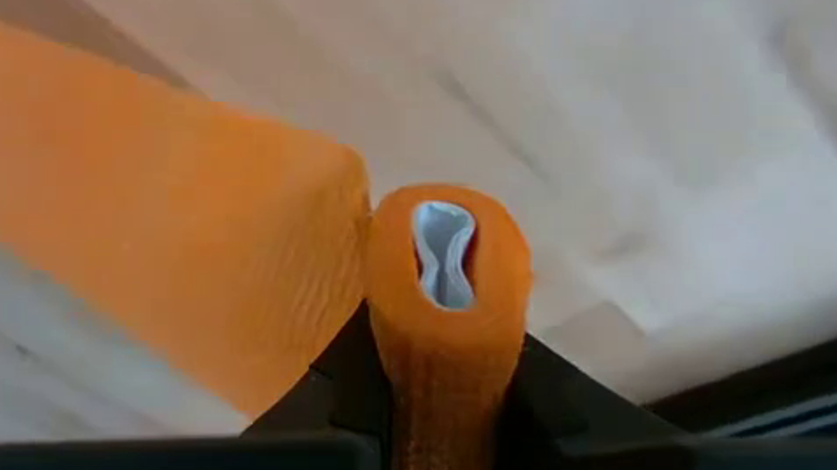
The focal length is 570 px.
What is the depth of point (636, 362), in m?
0.243
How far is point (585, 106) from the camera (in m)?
0.171
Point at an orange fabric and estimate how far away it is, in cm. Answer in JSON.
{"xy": [448, 349], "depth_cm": 7.0}
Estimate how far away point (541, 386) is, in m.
0.069
